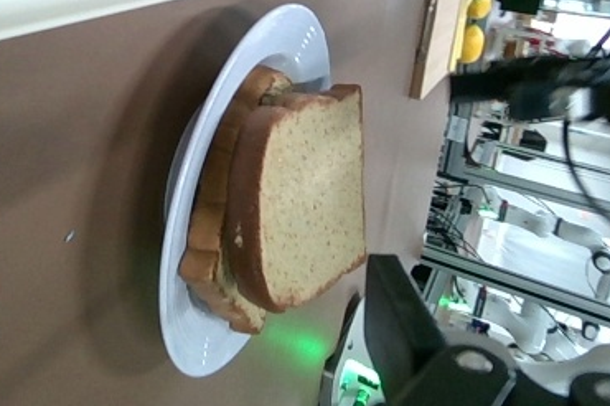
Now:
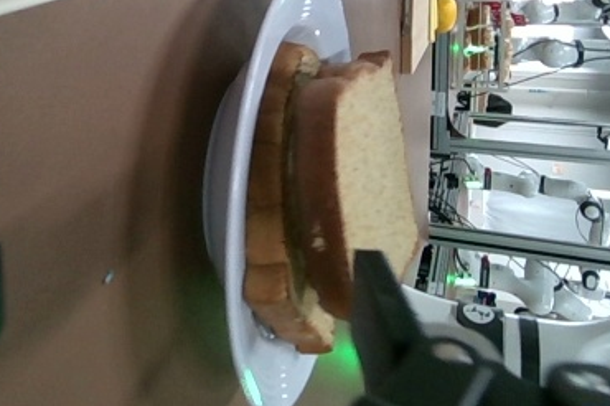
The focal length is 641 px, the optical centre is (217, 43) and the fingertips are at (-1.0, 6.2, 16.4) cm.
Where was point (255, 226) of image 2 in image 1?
[200, 217]
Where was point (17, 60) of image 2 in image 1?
[15, 68]
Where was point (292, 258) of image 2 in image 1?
[223, 249]
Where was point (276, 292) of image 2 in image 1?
[203, 274]
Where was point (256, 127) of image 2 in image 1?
[214, 137]
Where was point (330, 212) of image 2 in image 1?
[250, 216]
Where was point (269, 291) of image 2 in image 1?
[198, 271]
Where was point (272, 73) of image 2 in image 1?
[240, 93]
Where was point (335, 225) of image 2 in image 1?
[252, 227]
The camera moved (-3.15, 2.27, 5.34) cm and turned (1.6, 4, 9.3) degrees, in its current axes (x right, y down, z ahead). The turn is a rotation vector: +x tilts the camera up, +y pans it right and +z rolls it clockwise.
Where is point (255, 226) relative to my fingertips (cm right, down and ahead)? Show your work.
In image 1: (200, 217)
Lens distortion: small
With the camera's turn undone = (200, 217) rotated by (-1.6, -4, -9.3) degrees = (185, 241)
Disparity in x = 185 - 255 = -70 px
Pixels from centre = 185 - 217 = -32 px
Depth = (focal length * move right - pixels from centre * move ahead) / disparity = (641 * (-3.15) - (-32) * 5.34) / (-70) = (-2019.15 - (-170.88)) / (-70) = -1848.27 / (-70) = 26.4 cm
Right of the camera = (x - centre x) * depth / focal length = (255 - 217) * 26.4 / 641 = 1.6 cm
Down from the camera = (y - centre y) * depth / focal length = (226 - 43) * 26.4 / 641 = 7.5 cm
From the fingertips = (right, down, depth) - fingertips = (1.6, 7.5, 26.4) - (-1.0, 6.2, 16.4) = (2.6, 1.3, 10.0) cm
Would closing now pinch that exact spot? no
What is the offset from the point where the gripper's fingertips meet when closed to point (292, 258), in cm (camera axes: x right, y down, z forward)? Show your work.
In image 1: (223, 249)
Lens distortion: small
With the camera's turn undone = (223, 249) rotated by (-1.6, -4, -9.3) degrees = (213, 269)
Disparity in x = 213 - 292 = -79 px
Pixels from centre = 213 - 217 = -4 px
Depth = (focal length * move right - pixels from centre * move ahead) / disparity = (641 * (-3.15) - (-4) * 5.34) / (-79) = (-2019.15 - (-21.36)) / (-79) = -1997.79 / (-79) = 25.3 cm
Right of the camera = (x - centre x) * depth / focal length = (292 - 217) * 25.3 / 641 = 3.0 cm
Down from the camera = (y - centre y) * depth / focal length = (258 - 43) * 25.3 / 641 = 8.5 cm
From the fingertips = (right, down, depth) - fingertips = (3.0, 8.5, 25.3) - (-1.0, 6.2, 16.4) = (4.0, 2.3, 8.9) cm
Would closing now pinch that exact spot? no
